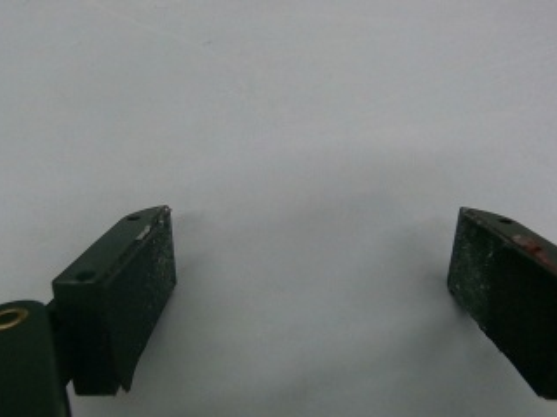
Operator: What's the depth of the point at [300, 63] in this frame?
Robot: The depth is 15.4 centimeters.
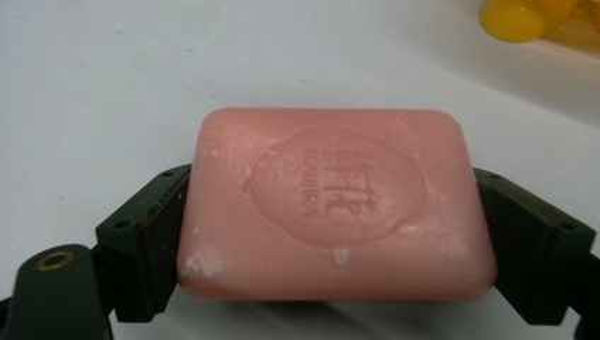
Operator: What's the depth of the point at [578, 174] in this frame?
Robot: The depth is 10.9 centimeters.
